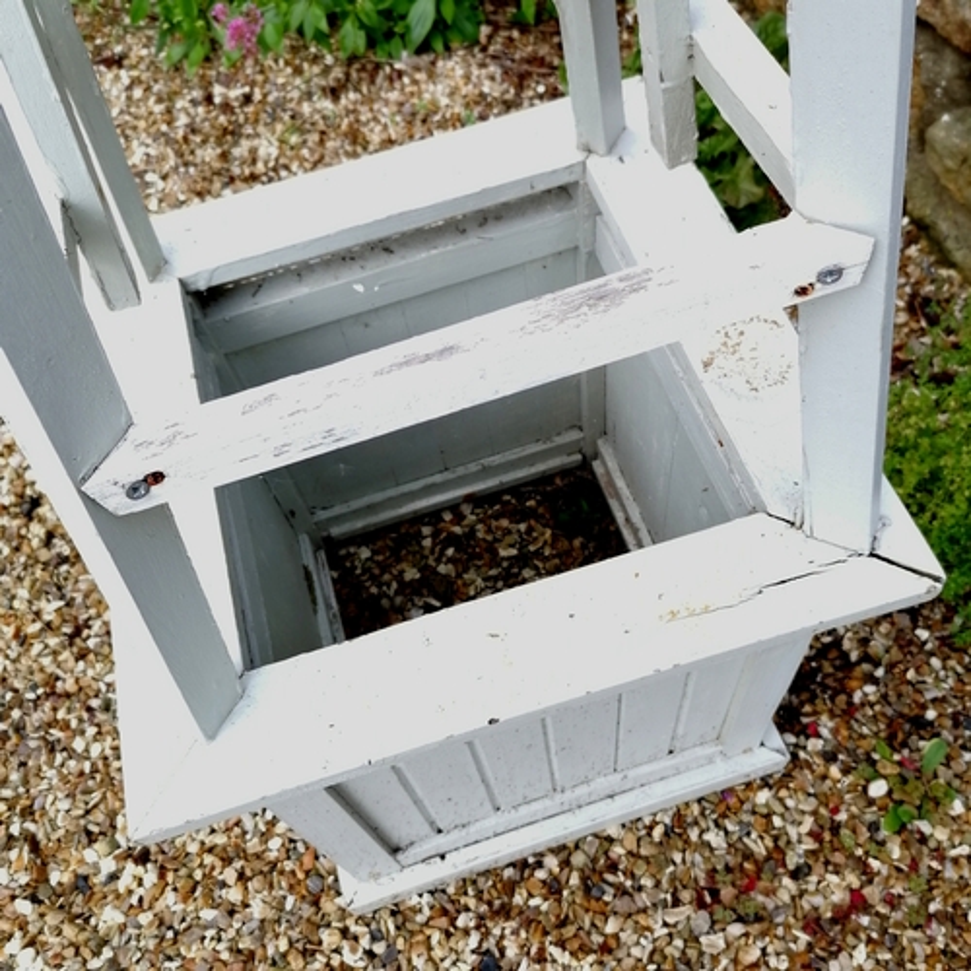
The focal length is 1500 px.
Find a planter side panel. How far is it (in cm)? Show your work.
Location: (571, 754)
Edge pixels: (338, 859), (801, 657)
Size in the image = sqrt((801 - 338)^2 + (859 - 657)^2) = 505 px
Real size: about 34.4 cm
Depth = focal length * real size / size in the image = 1500 * 34.4 / 505 = 102.2 cm
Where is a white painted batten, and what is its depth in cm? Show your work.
Location: (513, 661)
Edge pixels: (129, 795), (933, 579)
Size in the image = sqrt((933 - 129)^2 + (795 - 579)^2) = 833 px
Real size: about 47.4 cm
Depth = focal length * real size / size in the image = 1500 * 47.4 / 833 = 85.4 cm
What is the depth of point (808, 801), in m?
1.145
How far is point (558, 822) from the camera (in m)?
1.129
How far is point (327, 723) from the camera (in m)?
0.847
